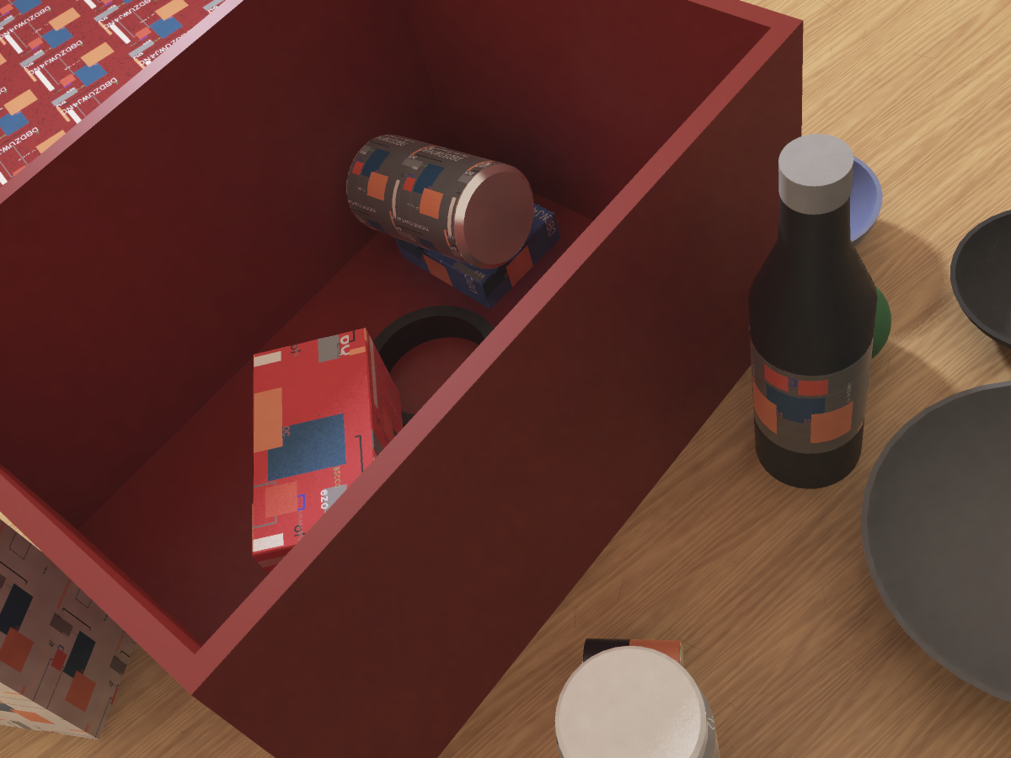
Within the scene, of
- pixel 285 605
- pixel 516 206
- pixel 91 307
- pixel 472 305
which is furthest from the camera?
pixel 472 305

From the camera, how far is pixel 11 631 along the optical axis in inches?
21.95

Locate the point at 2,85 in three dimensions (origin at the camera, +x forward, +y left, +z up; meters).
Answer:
(2.186, 0.997, 0.582)

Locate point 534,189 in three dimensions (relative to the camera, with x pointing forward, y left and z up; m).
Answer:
(0.793, -0.021, 0.137)

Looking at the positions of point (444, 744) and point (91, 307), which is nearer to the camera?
point (444, 744)

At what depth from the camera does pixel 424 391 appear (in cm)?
71.8

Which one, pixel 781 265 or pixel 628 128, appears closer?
pixel 781 265

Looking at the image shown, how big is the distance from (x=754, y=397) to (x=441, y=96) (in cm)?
33.6

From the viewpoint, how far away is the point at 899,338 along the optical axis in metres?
0.670

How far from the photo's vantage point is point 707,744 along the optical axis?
438 mm

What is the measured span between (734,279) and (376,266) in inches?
11.39

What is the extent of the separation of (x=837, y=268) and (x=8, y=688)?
1.496 ft

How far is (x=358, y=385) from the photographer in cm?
61.0

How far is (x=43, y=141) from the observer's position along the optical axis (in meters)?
2.056

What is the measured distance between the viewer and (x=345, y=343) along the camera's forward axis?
2.065 ft

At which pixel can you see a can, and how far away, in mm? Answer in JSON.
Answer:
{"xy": [441, 200], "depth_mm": 670}

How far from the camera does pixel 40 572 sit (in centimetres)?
57.7

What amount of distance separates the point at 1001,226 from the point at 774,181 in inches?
7.18
